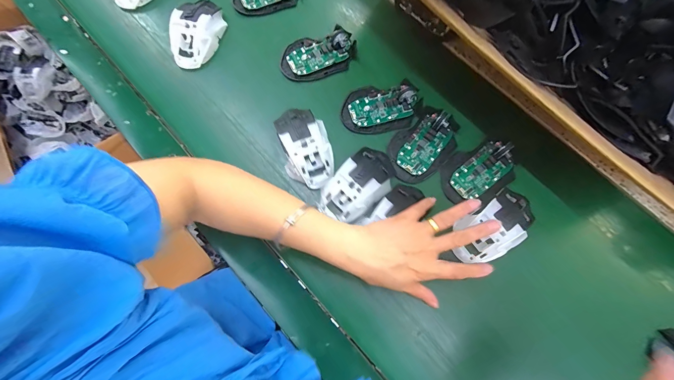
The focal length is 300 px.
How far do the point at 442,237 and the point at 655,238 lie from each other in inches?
14.74

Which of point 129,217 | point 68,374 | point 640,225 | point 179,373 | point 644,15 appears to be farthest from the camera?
point 640,225

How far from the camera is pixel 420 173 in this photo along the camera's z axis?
405mm

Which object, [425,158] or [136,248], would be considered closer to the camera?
[136,248]

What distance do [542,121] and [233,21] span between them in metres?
0.51

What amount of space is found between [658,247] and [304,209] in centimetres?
52.9

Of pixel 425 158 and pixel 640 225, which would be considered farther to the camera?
pixel 640 225

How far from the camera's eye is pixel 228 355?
26.4 cm

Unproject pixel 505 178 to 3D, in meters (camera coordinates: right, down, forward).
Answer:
(0.230, -0.016, 0.409)

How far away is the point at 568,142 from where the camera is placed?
1.433ft

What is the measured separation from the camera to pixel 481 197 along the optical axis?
402 millimetres

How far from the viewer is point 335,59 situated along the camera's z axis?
456mm

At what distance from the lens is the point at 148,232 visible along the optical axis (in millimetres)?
255

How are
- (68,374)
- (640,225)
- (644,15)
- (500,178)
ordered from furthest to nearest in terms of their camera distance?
(640,225) → (500,178) → (644,15) → (68,374)

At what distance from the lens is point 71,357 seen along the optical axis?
164mm

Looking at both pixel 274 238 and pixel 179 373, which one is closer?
pixel 179 373

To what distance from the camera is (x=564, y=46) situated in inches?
12.50

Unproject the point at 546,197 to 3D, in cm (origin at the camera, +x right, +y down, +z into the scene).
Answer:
(32.6, 1.2, 46.4)

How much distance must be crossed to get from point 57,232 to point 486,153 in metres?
0.45

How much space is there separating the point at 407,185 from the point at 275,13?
349mm

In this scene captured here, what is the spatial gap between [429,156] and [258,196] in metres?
0.24

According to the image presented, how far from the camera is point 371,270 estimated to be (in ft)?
1.06

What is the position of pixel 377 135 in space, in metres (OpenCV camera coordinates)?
(0.057, -0.078, 0.427)
